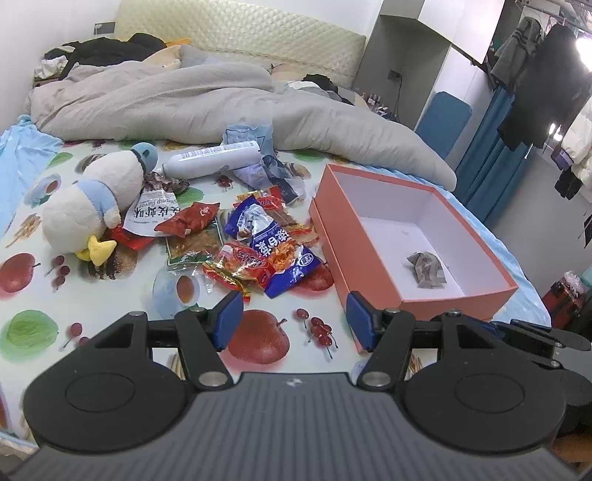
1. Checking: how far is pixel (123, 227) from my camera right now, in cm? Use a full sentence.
Relative to the camera, pixel (123, 227) sits at a depth of 37.5 cm.
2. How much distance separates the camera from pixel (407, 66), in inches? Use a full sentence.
From the lens, pixel (407, 66) is about 71.6 in away.
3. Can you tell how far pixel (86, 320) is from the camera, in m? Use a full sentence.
In this image, the depth of pixel (86, 320) is roughly 0.267 m.
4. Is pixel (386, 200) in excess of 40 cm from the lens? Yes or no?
yes
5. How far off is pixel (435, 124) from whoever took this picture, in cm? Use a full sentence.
In this image, the depth of pixel (435, 124) is roughly 166.6 cm.
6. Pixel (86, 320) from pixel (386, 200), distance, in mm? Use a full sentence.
The distance of pixel (86, 320) from pixel (386, 200) is about 626 mm.
